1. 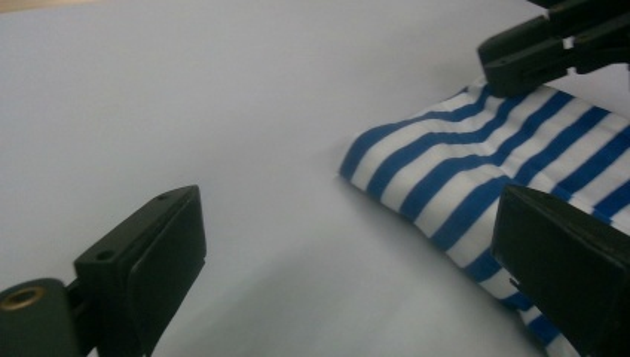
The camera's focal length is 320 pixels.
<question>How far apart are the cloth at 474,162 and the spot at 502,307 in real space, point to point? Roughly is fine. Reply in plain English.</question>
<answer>The 3D distance between the cloth at 474,162 and the spot at 502,307 comes to 7 centimetres.</answer>
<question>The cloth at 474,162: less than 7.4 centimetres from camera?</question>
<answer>Nope.</answer>
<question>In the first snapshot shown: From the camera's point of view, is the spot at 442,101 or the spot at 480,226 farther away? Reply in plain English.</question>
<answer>Of the spot at 480,226 and the spot at 442,101, the camera is farther from the spot at 442,101.</answer>
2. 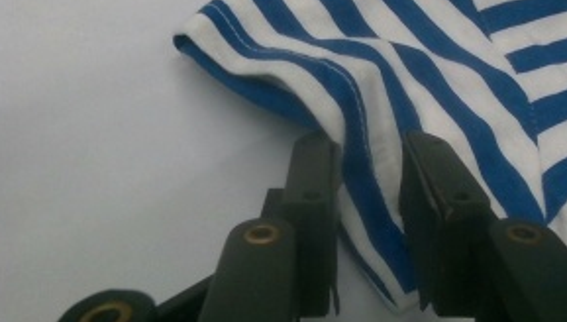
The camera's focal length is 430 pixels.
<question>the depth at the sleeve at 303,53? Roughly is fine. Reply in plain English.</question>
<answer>The camera sees the sleeve at 303,53 at a depth of 11 centimetres.</answer>
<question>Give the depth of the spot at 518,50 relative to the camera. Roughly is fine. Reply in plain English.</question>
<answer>The spot at 518,50 lies at roughly 12 centimetres from the camera.</answer>
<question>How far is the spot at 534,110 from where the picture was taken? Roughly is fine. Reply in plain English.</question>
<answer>The camera is separated from the spot at 534,110 by 11 centimetres.</answer>
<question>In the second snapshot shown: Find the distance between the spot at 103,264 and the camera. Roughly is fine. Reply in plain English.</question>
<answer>The spot at 103,264 is at a depth of 11 centimetres.</answer>
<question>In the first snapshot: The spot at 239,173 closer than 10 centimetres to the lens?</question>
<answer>Nope.</answer>
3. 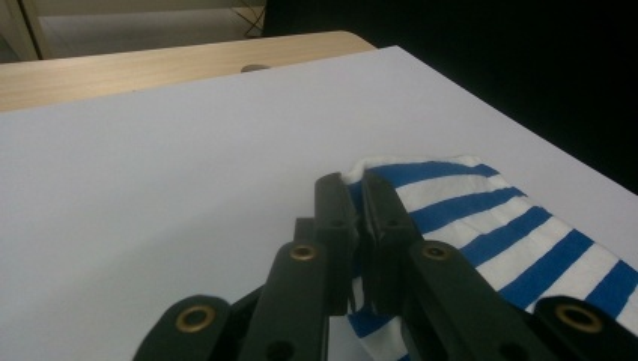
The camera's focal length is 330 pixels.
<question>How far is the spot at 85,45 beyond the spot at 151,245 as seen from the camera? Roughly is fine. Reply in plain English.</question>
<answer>The difference in camera distance, the spot at 85,45 minus the spot at 151,245, is 114 centimetres.</answer>
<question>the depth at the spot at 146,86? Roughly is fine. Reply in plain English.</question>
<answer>The spot at 146,86 sits 32 centimetres from the camera.</answer>
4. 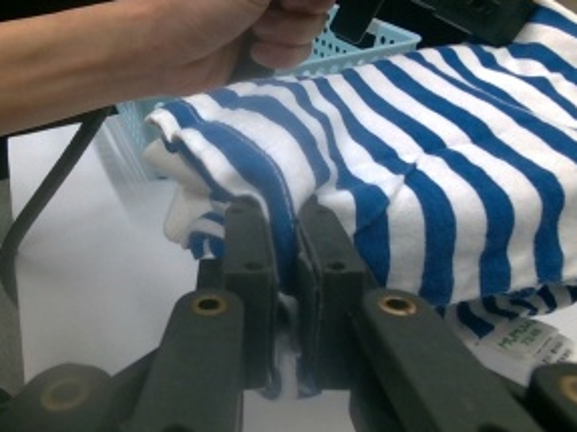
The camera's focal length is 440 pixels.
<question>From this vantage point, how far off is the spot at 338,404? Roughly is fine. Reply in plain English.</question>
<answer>Seen from the camera, the spot at 338,404 lies at a depth of 24 centimetres.</answer>
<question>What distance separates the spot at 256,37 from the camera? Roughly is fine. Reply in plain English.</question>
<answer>The z-distance from the camera to the spot at 256,37 is 24 centimetres.</answer>
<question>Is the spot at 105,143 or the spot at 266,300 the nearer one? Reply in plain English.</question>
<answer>When the spot at 105,143 and the spot at 266,300 are compared by distance to the camera, the closer is the spot at 266,300.</answer>
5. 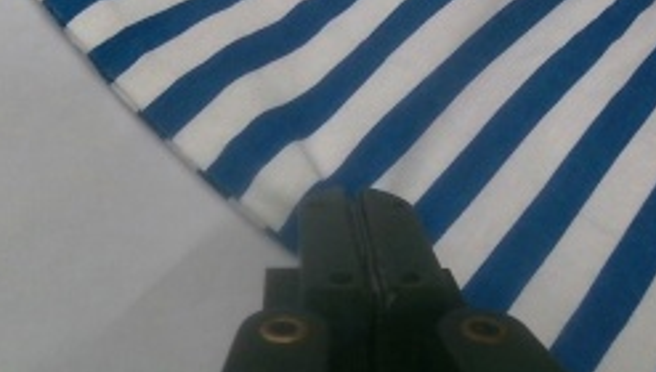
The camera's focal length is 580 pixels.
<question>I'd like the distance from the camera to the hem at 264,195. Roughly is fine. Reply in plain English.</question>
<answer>From the viewpoint of this photo, the hem at 264,195 is 12 centimetres away.</answer>
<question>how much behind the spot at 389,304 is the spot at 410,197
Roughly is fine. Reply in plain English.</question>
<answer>From the viewpoint, the spot at 410,197 is farther than the spot at 389,304 by approximately 4 centimetres.</answer>
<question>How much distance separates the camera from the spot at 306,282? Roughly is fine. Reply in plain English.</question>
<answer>The depth of the spot at 306,282 is 8 centimetres.</answer>
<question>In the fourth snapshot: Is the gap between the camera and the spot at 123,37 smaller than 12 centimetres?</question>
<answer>Nope.</answer>
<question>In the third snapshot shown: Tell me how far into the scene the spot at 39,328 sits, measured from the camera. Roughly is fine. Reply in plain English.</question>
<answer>The camera is separated from the spot at 39,328 by 15 centimetres.</answer>
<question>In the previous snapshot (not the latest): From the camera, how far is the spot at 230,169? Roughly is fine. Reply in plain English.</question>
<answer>From the lens, the spot at 230,169 is about 11 centimetres away.</answer>
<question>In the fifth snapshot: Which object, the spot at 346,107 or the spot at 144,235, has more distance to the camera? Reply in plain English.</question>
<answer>Comparing how far the spot at 346,107 and the spot at 144,235 are from the camera, the farther is the spot at 346,107.</answer>
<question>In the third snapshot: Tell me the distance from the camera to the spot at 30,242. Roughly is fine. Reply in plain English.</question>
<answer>Relative to the camera, the spot at 30,242 sits at a depth of 17 centimetres.</answer>
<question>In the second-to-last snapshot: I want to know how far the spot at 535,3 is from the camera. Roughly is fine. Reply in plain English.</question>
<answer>The distance between the camera and the spot at 535,3 comes out to 22 centimetres.</answer>
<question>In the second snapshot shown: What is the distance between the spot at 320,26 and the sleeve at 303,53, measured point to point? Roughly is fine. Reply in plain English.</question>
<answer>The straight-line distance between the spot at 320,26 and the sleeve at 303,53 is 2 centimetres.</answer>
